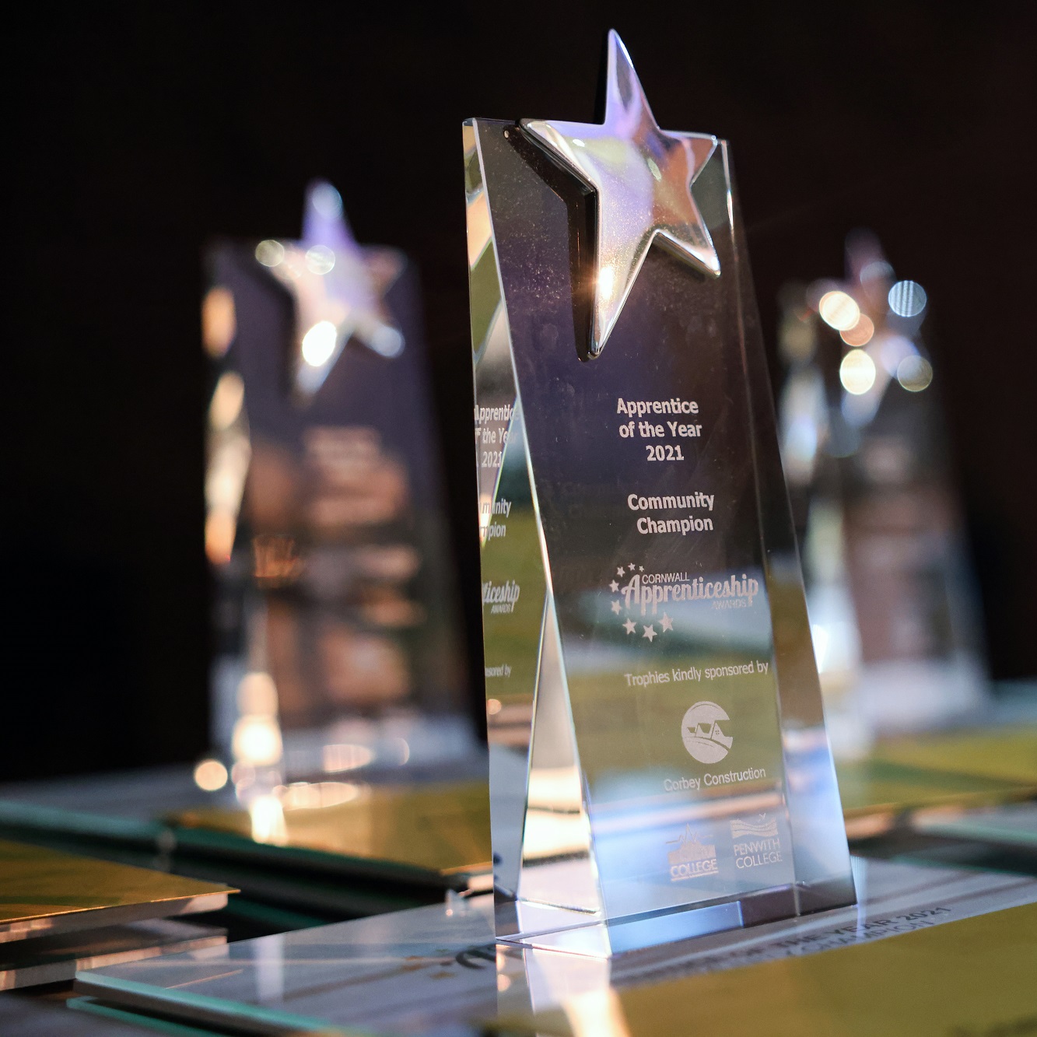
What would you say the width of the glass trophy at (638,544) is in millimeters? 72 millimeters
Give the true size of the glass trophy at (638,544) along its longest axis. [millimeters] 212 millimeters
what depth is the glass trophy at (638,544) at
[millimeters] 565 millimeters
Estimate the physical length of the clear glass star at (632,186) from the picture. [millimeters] 78 millimeters
What's the distance between the clear glass star at (632,186) and the glass trophy at (638,544) in millimeters? 86 millimeters
